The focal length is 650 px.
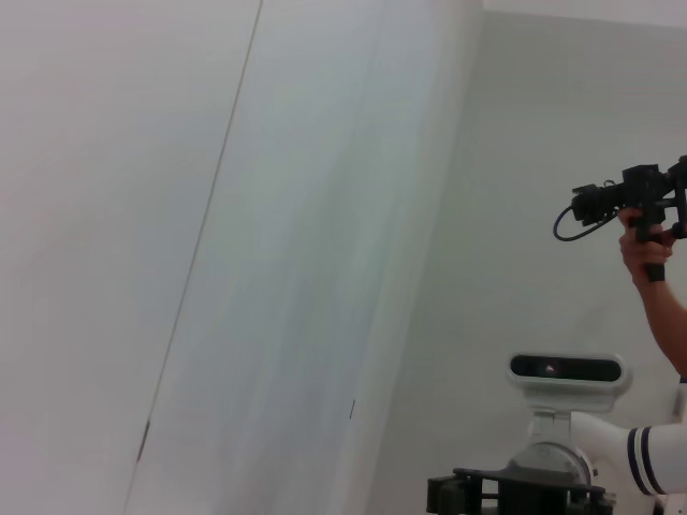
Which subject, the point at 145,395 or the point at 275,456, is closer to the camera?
the point at 145,395

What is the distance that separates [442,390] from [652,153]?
32.57 inches

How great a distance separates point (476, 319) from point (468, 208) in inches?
11.99

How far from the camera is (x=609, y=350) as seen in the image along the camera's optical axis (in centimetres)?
169.1

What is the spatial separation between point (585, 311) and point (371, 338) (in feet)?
2.04

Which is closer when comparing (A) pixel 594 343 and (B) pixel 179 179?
(B) pixel 179 179

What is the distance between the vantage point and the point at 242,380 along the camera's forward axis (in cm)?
90.8

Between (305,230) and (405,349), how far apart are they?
0.88 meters

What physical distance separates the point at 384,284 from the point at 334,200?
0.44 meters

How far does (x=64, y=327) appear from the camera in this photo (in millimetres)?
571

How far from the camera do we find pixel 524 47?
1.81 meters

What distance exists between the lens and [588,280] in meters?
1.72

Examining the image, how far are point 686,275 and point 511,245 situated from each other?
424 millimetres

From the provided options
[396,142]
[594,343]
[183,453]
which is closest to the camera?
[183,453]

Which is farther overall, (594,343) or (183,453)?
(594,343)

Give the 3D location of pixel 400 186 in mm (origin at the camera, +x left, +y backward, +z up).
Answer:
(-138, -1413, 161)

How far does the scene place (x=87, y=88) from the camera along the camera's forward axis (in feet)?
1.77

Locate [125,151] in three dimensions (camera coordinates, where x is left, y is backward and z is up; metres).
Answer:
(0.191, -0.593, 0.098)

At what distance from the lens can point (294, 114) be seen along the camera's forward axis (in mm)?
879

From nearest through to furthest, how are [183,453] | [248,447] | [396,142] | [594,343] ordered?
[183,453] → [248,447] → [396,142] → [594,343]

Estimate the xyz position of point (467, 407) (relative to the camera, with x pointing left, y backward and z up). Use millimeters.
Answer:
(-345, -1736, -389)

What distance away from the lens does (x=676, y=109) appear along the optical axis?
5.639ft

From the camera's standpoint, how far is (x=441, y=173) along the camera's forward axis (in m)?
1.74
